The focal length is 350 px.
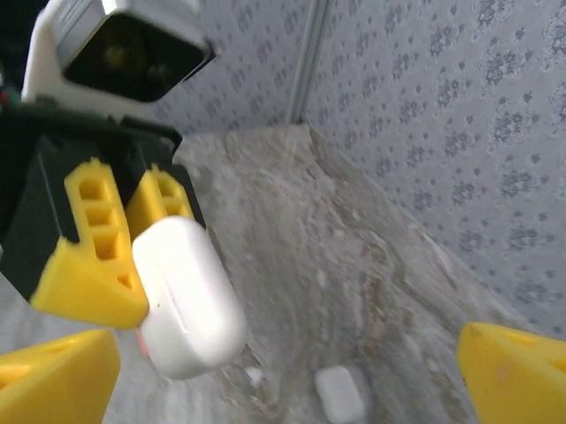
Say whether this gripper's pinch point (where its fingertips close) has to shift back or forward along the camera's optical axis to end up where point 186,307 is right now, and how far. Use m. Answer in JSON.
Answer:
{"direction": "forward", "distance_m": 0.027}

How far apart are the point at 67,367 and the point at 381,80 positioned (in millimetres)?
735

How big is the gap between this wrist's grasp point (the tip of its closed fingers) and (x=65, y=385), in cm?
5.2

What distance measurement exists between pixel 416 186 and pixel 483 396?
637 millimetres

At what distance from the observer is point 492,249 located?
0.574m

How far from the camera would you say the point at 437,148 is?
622mm

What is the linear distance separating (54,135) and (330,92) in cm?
77.0

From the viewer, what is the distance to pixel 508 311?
54.6cm

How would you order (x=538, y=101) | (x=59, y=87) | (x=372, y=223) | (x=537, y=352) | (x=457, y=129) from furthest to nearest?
1. (x=372, y=223)
2. (x=457, y=129)
3. (x=538, y=101)
4. (x=59, y=87)
5. (x=537, y=352)

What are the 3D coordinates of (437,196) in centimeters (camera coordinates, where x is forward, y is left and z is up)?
(64.2, -28.6, 3.0)

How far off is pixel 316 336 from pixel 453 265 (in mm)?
303

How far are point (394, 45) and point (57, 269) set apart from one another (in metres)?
0.699

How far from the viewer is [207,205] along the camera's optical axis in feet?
1.966

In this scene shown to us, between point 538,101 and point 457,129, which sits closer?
point 538,101

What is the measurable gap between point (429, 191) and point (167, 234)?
61.7 centimetres

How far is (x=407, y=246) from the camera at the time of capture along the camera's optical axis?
2.029 ft

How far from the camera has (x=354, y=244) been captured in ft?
1.950

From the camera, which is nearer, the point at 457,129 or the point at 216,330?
the point at 216,330

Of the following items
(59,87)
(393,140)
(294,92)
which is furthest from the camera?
(294,92)

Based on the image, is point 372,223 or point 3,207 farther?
point 372,223

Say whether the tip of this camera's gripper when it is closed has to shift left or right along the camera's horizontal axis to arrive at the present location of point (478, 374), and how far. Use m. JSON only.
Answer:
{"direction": "right", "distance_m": 0.048}

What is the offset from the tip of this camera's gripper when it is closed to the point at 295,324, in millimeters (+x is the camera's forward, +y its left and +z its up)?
(365, -14, -114)

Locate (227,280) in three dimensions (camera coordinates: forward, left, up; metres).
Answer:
(0.137, 0.022, -0.027)

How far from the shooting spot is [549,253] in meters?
0.503

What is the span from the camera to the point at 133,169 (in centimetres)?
16.1

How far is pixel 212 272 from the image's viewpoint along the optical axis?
0.131m

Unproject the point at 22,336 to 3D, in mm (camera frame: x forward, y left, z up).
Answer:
(381, 292, -139)
